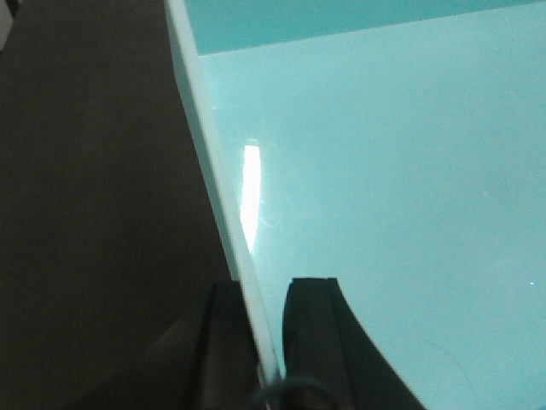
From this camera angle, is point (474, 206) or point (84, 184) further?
point (84, 184)

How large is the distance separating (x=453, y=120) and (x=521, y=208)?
0.061 m

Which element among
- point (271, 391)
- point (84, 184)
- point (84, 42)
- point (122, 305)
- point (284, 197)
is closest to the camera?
point (271, 391)

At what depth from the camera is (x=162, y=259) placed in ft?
1.632

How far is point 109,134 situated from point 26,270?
0.199m

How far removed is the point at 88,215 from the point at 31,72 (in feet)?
1.015

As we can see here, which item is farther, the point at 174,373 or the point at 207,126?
the point at 207,126

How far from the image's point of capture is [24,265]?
47.9cm

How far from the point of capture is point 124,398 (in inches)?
2.60

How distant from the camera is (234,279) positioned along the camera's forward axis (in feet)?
0.366

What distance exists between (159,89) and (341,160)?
0.510m

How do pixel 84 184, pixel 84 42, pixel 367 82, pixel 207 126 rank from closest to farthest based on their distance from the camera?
pixel 207 126, pixel 367 82, pixel 84 184, pixel 84 42

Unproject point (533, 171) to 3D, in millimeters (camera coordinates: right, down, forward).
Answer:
(154, -9, 242)

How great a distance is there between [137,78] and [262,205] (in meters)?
0.529

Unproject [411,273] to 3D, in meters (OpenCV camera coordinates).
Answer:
(0.074, 0.043, 0.212)

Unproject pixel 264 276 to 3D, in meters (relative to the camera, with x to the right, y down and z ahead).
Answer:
(0.001, 0.041, 0.196)

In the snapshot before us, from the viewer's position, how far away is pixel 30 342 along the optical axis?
430 mm

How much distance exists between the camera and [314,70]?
22.9cm

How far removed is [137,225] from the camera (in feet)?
1.701

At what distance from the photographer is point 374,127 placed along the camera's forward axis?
22.8 cm

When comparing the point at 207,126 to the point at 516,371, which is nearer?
the point at 207,126

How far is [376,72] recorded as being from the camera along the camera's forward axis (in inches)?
9.34
